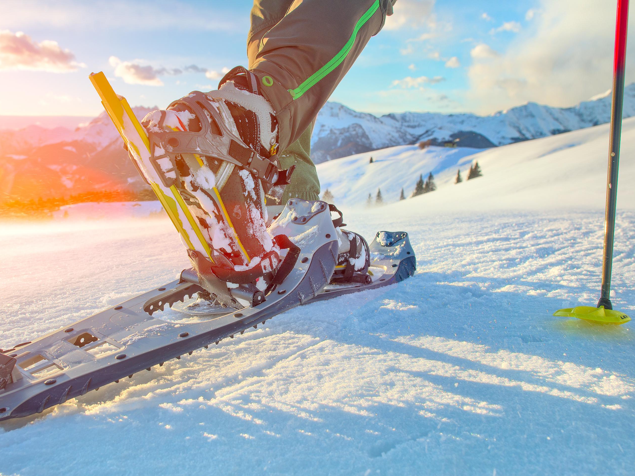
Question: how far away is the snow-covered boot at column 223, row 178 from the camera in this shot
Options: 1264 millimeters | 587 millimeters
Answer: 587 millimeters

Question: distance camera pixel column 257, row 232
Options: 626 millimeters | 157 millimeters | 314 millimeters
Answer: 626 millimeters

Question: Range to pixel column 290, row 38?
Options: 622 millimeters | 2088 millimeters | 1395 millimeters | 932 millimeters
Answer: 622 millimeters

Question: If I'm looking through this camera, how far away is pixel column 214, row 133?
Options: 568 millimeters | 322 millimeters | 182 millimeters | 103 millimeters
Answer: 568 millimeters

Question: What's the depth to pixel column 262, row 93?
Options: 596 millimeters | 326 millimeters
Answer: 596 millimeters

